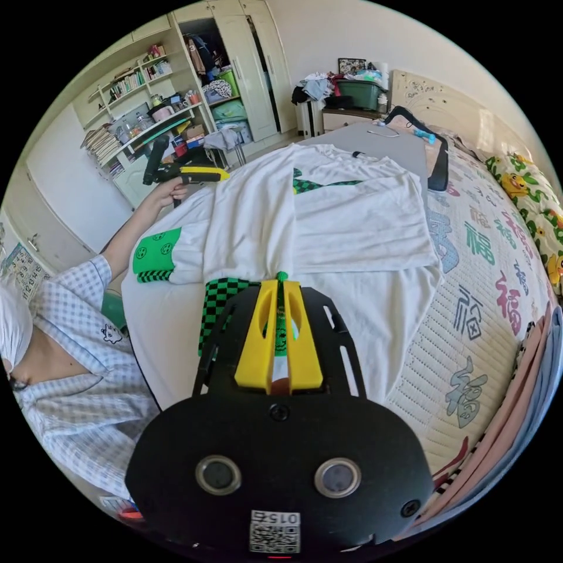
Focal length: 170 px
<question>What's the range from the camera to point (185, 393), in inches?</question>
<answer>5.7</answer>
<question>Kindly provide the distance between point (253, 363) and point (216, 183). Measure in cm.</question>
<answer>42.2</answer>
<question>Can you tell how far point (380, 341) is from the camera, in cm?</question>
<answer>14.3</answer>
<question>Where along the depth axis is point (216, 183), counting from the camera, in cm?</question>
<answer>34.5</answer>
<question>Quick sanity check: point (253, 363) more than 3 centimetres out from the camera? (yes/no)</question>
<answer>Yes</answer>
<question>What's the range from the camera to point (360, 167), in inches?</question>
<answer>12.1</answer>
